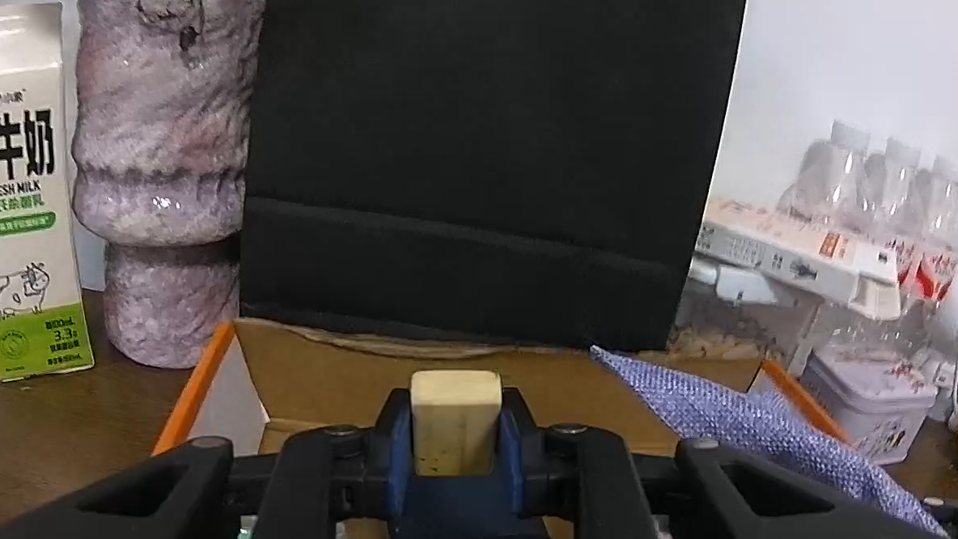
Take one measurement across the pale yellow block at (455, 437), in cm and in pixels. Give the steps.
Real span: about 2.6 cm
Endpoints: (455, 370), (455, 476)
Span in the image = 476 - 370 = 106 px
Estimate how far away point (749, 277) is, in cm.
32.8
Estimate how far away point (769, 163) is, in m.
0.421
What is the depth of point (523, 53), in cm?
29.5
